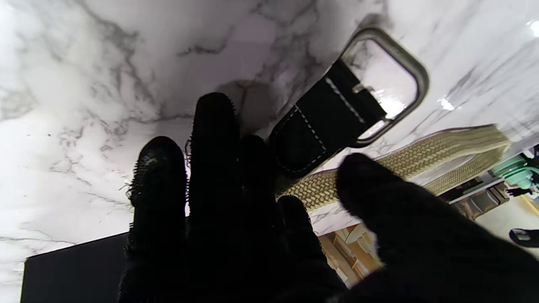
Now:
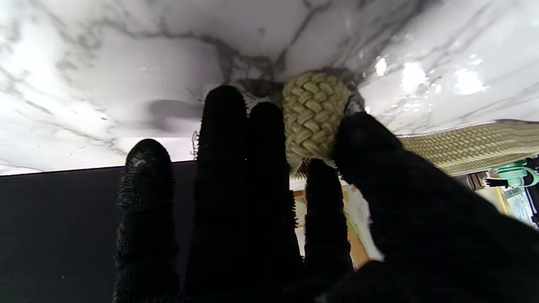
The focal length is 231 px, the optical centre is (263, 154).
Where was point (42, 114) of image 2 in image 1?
[85, 186]
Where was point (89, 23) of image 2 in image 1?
[120, 121]
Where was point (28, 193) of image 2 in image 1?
[63, 265]
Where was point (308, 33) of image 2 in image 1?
[248, 100]
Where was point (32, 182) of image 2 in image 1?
[66, 255]
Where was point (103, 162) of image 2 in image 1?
[124, 227]
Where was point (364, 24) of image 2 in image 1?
[280, 88]
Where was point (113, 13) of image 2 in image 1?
[134, 113]
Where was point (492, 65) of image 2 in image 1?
[394, 90]
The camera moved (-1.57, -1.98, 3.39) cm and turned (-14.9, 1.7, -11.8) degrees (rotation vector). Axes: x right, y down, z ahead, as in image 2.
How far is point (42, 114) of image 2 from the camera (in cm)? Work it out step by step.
In image 1: (85, 186)
Lens distortion: small
Without the rotation = (85, 186) rotated by (14.9, -1.7, 11.8) degrees = (74, 86)
Shift in x = 74 - 42 = 32 px
Pixels from centre = 74 - 263 = -189 px
Depth = (focal length * move right - pixels from centre * move ahead) / shift = (231 * (-1.57) - (-189) * 3.39) / 32 = (-362.67 - (-640.71)) / 32 = 278.04 / 32 = 8.7 cm
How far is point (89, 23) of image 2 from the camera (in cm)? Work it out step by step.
In image 1: (120, 121)
Lens distortion: small
Without the rotation = (120, 121) rotated by (14.9, -1.7, 11.8) degrees = (114, 21)
Shift in x = 114 - 89 = 25 px
Pixels from centre = 114 - 263 = -149 px
Depth = (focal length * move right - pixels from centre * move ahead) / shift = (231 * (-1.57) - (-149) * 3.39) / 25 = (-362.67 - (-505.11)) / 25 = 142.44 / 25 = 5.7 cm
